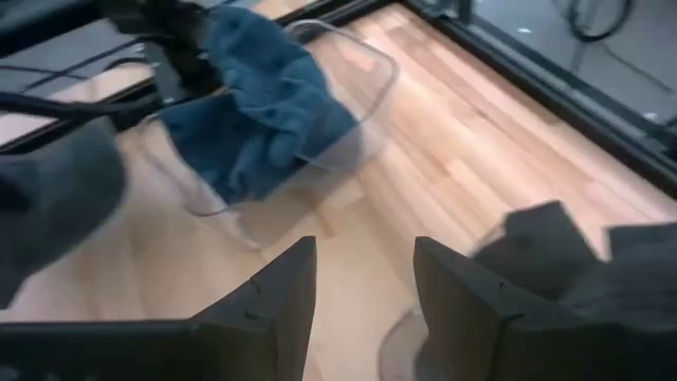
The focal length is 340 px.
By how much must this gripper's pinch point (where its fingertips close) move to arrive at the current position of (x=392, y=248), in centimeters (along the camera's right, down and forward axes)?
(4.9, 4.1, 25.2)

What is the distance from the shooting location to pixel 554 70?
1.61m

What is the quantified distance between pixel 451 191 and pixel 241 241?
0.25 meters

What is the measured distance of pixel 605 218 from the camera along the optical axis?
13.48 inches

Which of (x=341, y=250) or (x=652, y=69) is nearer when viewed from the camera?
(x=341, y=250)

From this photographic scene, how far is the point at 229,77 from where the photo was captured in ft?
1.06

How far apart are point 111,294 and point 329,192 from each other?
0.27 meters

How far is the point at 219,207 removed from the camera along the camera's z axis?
0.43 metres

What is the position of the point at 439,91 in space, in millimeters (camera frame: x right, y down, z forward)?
(142, -139, 472)

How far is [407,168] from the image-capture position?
412mm

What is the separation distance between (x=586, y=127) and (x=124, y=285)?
1.848 ft

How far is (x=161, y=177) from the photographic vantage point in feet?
1.54

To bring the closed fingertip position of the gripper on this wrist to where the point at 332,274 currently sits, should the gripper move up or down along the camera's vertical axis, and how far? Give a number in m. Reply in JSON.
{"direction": "down", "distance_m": 0.068}

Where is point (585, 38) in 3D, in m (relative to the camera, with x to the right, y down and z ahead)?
(1.235, -0.760, 1.679)

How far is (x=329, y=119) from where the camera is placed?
1.125 feet

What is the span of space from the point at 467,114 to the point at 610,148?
160mm

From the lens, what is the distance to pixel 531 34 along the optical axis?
5.839ft

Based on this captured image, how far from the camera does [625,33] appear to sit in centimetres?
166.6

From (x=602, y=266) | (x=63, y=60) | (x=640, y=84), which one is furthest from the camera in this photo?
(x=640, y=84)

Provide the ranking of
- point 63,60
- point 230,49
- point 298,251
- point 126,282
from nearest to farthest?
point 298,251
point 230,49
point 126,282
point 63,60

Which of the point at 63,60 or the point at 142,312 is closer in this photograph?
the point at 142,312

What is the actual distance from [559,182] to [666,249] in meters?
0.22

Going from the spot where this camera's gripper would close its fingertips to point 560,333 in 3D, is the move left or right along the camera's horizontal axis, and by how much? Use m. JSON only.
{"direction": "right", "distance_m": 0.022}

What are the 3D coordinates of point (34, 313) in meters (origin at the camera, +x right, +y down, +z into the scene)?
(-0.345, 0.139, 0.387)

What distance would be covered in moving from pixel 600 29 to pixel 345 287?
2050mm

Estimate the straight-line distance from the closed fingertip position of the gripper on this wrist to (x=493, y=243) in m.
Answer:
0.15
